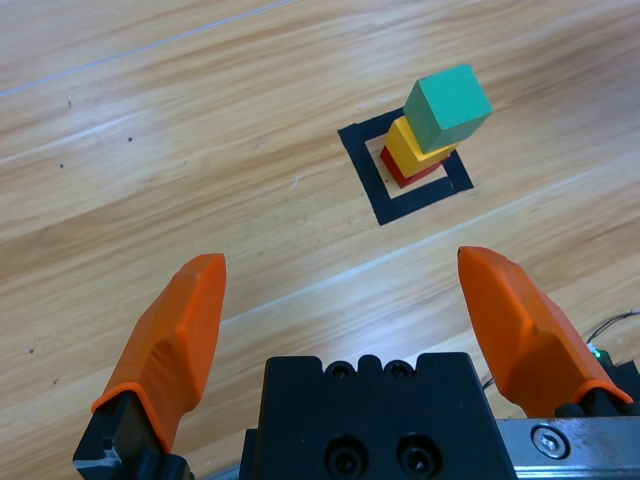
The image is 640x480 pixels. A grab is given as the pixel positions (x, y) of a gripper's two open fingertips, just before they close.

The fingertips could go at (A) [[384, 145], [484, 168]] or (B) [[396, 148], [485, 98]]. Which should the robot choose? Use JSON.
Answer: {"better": "B", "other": "slips"}

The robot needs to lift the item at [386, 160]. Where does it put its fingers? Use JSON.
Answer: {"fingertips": [[389, 108], [488, 126]]}

